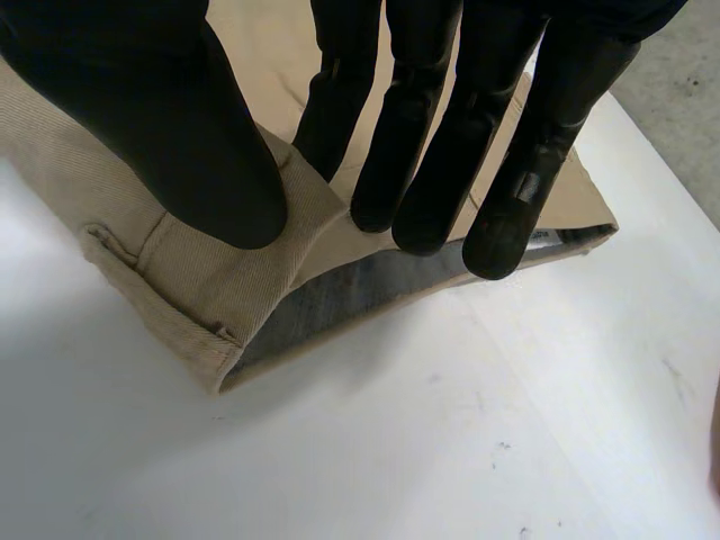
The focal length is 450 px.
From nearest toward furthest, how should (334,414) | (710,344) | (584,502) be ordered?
(334,414), (584,502), (710,344)

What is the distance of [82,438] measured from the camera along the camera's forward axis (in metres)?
0.122

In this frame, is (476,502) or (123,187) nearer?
(123,187)

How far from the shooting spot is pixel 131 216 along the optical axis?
13.2 centimetres

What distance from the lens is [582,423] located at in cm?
23.5

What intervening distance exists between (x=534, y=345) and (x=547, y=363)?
0.012m

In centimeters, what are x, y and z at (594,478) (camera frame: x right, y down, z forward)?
(11.9, 10.6, 21.9)

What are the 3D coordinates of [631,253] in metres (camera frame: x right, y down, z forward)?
(0.234, -0.011, 0.374)

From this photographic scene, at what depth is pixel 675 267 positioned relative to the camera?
420 millimetres

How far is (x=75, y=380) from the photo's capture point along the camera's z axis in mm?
127

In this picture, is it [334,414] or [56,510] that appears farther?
[334,414]

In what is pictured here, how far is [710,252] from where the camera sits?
513 mm

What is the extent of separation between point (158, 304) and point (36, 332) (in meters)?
0.034

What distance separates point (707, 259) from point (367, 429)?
0.511 meters

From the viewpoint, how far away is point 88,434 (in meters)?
0.123

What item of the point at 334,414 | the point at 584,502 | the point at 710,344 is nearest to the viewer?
the point at 334,414

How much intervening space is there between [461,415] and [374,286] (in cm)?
6.8

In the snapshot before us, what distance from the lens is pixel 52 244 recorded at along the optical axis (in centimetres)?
14.0

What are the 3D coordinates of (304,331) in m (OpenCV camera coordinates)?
(-0.020, 0.025, 0.171)

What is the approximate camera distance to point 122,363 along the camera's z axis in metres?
0.135

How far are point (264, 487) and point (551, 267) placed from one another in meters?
0.230

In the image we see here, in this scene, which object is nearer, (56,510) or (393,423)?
(56,510)
